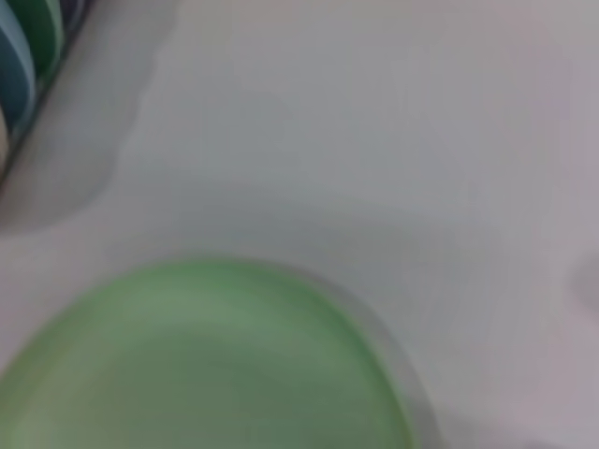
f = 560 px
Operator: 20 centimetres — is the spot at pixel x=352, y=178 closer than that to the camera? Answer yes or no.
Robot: No
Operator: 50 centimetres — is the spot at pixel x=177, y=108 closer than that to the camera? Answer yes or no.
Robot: Yes
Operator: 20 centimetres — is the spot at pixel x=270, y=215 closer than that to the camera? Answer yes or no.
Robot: No
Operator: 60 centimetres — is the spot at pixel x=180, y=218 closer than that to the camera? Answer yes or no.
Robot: Yes
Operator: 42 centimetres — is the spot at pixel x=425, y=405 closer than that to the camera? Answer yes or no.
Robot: Yes
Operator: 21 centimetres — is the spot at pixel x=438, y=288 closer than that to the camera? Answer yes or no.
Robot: No
